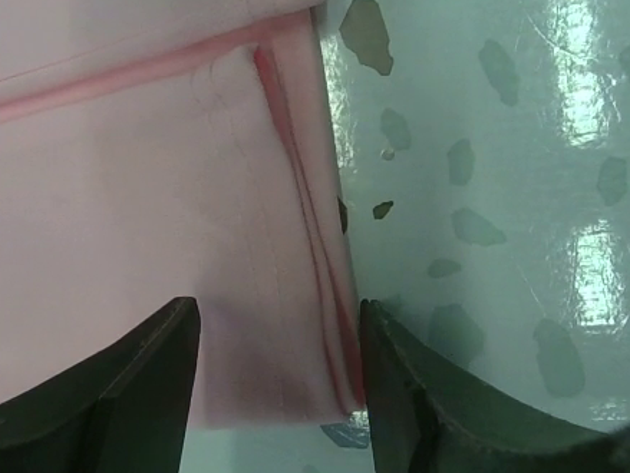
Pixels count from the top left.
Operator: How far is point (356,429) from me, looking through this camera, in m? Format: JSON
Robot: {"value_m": 0.158}
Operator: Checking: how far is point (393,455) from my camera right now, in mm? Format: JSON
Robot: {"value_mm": 98}
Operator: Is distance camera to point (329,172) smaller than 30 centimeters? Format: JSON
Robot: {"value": true}
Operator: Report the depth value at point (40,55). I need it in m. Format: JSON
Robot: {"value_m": 0.164}
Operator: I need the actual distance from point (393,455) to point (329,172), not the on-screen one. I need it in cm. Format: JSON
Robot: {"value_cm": 7.6}
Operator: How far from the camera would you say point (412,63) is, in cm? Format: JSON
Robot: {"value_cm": 14.0}
